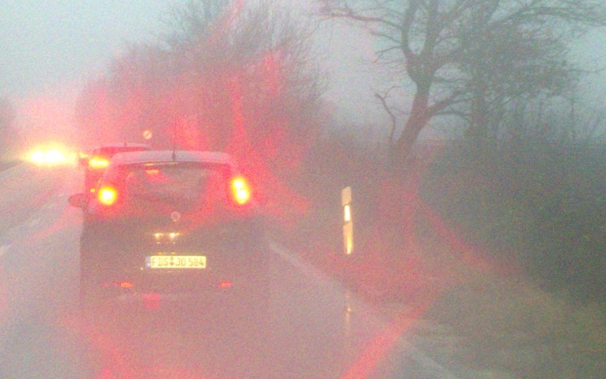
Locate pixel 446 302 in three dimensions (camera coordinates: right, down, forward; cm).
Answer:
(135, 105, 2135)

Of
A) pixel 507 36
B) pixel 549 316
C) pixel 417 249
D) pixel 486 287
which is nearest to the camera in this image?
pixel 549 316

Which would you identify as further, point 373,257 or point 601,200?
point 601,200

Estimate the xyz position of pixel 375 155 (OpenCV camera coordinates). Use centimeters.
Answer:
(93, -43, 2915)

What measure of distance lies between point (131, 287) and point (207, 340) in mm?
762

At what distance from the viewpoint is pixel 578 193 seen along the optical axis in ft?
107

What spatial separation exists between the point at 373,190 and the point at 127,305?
1080cm

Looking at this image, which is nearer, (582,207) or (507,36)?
(582,207)

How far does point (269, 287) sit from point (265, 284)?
0.05 metres

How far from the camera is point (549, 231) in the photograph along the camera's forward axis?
32584 millimetres

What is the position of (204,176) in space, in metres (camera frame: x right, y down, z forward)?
(-0.82, -0.11, 18.85)

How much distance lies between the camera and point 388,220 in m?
29.1

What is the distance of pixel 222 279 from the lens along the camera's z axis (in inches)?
735

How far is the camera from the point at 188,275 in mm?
18649

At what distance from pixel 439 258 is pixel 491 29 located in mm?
26763

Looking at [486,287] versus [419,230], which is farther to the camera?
[419,230]

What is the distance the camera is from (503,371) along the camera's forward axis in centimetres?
1527

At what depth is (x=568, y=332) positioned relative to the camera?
54.4 ft

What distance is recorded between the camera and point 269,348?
61.0 ft

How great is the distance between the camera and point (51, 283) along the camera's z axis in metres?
18.5

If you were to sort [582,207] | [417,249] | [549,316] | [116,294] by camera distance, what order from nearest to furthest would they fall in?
[549,316]
[116,294]
[417,249]
[582,207]

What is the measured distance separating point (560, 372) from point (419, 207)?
1467cm

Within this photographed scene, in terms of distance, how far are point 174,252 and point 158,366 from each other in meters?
0.94
